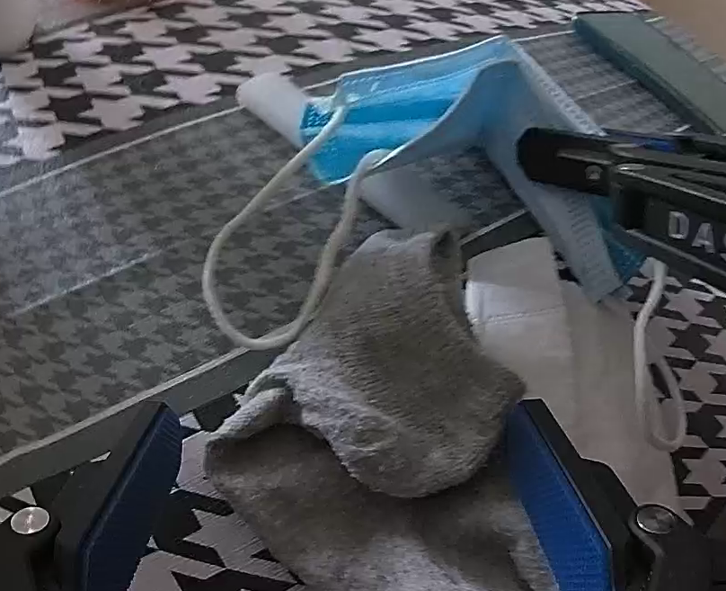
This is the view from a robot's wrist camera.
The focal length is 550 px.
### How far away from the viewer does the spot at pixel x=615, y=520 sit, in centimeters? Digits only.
7.6

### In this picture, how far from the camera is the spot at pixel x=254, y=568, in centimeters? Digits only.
11.6

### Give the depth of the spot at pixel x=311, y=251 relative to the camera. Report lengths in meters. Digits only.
0.175

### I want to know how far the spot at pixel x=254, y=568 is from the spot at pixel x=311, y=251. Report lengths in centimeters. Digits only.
9.8

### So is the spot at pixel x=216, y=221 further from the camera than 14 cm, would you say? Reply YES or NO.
YES

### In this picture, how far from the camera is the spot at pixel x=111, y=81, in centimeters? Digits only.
22.1

